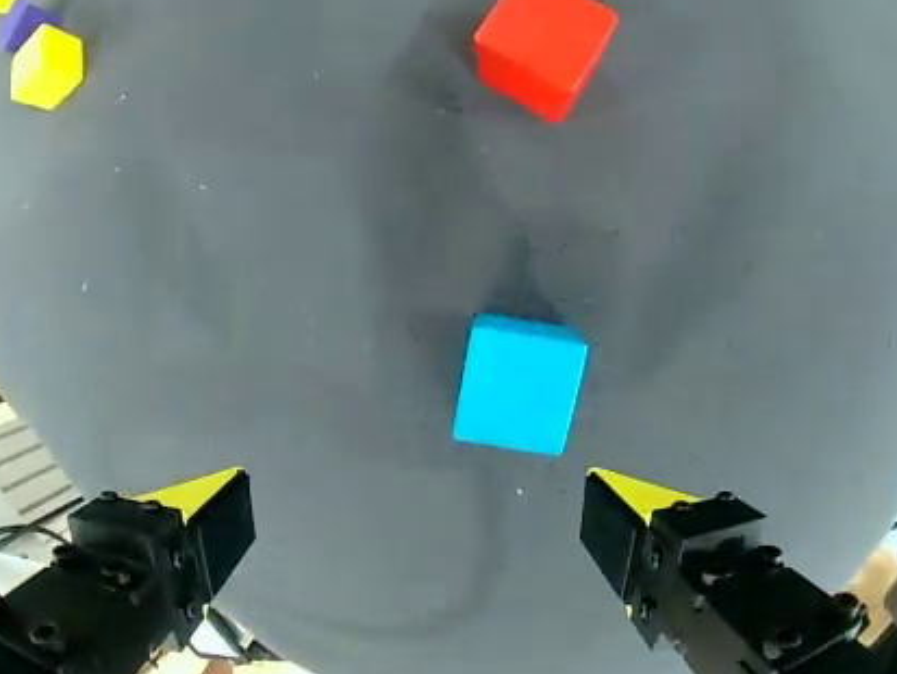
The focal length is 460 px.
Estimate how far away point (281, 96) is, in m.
0.144
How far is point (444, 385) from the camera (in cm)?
14.7
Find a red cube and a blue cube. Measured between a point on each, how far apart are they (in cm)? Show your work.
Red cube: at (541, 42), depth ≈ 10.0 cm
Blue cube: at (522, 368), depth ≈ 10.9 cm
Gap across the image ≈ 8.3 cm
Depth gap = 10.9 - 10.0 = 0.9 cm
Distance = √(gap across the image² + depth gap²) = √(8.3² + 0.9²) = 8.3 cm
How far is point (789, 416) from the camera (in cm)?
12.8
